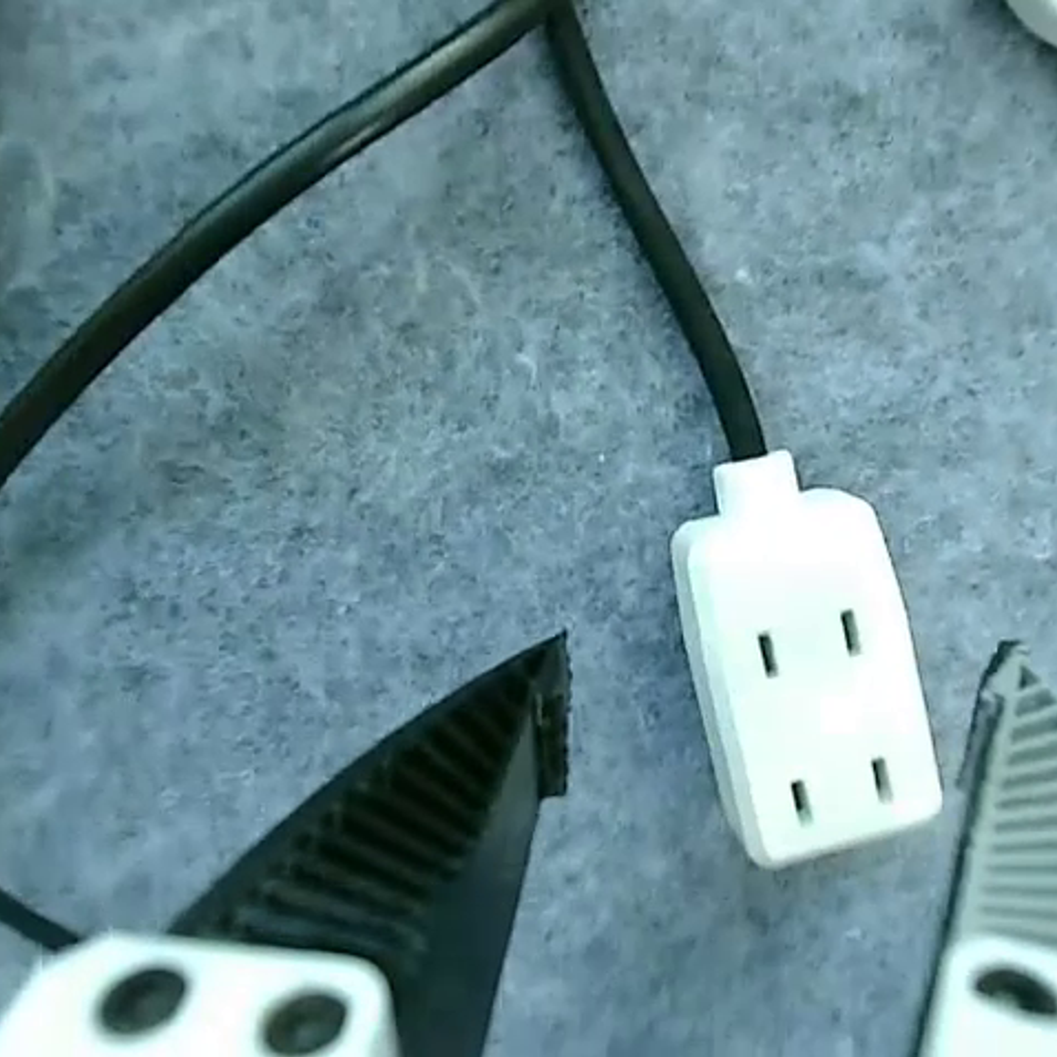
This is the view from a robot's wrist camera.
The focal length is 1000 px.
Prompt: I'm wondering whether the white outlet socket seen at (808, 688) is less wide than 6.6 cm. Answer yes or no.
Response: Yes

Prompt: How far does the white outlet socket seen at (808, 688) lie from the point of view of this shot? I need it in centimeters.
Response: Around 14.4 cm

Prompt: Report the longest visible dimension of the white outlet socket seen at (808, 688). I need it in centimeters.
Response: Around 5.9 cm

